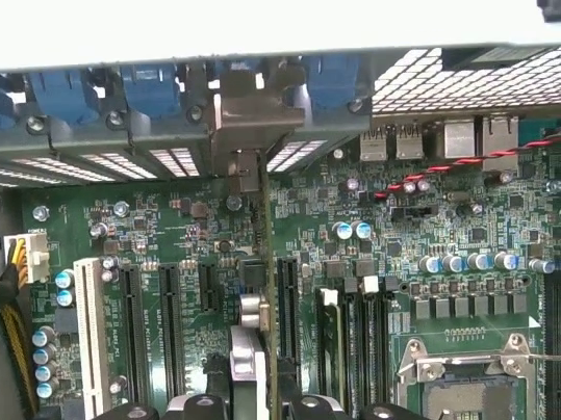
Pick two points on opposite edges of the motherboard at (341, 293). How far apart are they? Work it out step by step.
True size ≈ 26.5 cm
Opposite edges: (52, 275), (547, 307)
Apparent size = sqrt((547 - 52)^2 + (307 - 275)^2) = 496 px
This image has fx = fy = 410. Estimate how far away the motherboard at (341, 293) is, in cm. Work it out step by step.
Distance from the camera = focal length * true size / apparent size = 410 * 26.5 / 496 = 21.9 cm
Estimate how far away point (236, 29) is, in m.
0.063
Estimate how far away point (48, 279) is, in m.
0.213
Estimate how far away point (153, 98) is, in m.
0.094
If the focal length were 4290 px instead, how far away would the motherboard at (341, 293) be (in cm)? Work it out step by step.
Distance from the camera = focal length * true size / apparent size = 4290 * 26.5 / 496 = 229.2 cm
